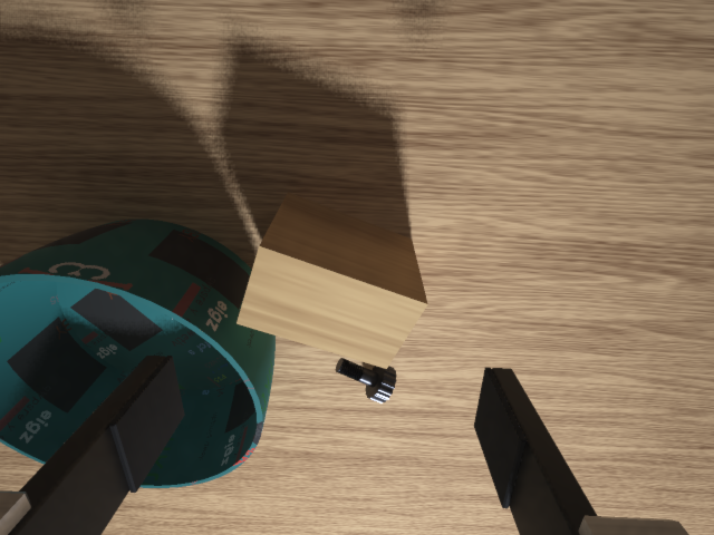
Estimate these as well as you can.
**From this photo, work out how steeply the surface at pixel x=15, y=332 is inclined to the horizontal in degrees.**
83 degrees

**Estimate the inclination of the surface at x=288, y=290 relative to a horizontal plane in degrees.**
0 degrees

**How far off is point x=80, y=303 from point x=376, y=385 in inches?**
7 in

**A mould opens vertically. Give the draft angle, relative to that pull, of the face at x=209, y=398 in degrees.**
11 degrees

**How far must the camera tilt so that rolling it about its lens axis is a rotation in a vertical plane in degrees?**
58 degrees

